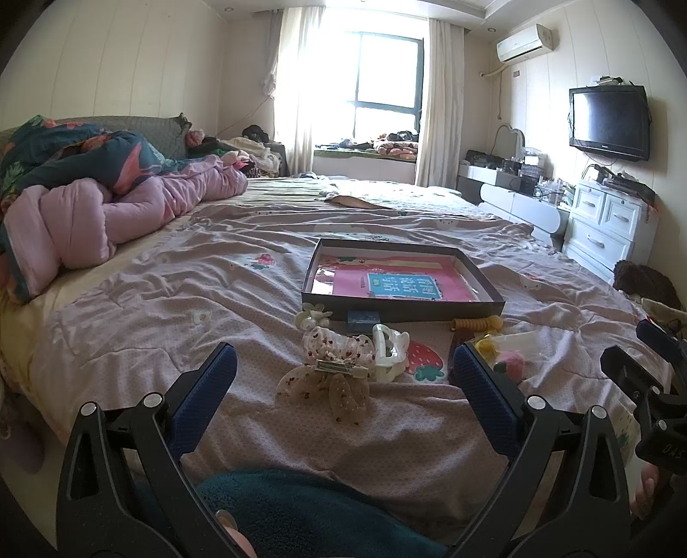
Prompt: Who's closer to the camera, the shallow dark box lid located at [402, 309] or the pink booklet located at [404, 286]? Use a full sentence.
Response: Out of the shallow dark box lid located at [402, 309] and the pink booklet located at [404, 286], closest to the camera is the shallow dark box lid.

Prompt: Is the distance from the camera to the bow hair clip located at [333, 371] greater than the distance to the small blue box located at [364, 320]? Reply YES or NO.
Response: NO

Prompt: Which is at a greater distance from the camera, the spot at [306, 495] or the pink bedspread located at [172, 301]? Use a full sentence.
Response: Comparing how far the spot at [306, 495] and the pink bedspread located at [172, 301] are from the camera, the farther is the pink bedspread located at [172, 301].

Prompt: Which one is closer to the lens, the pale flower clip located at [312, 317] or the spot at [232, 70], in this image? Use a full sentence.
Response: Of the spot at [232, 70] and the pale flower clip located at [312, 317], the one nearer the lens is the pale flower clip located at [312, 317].

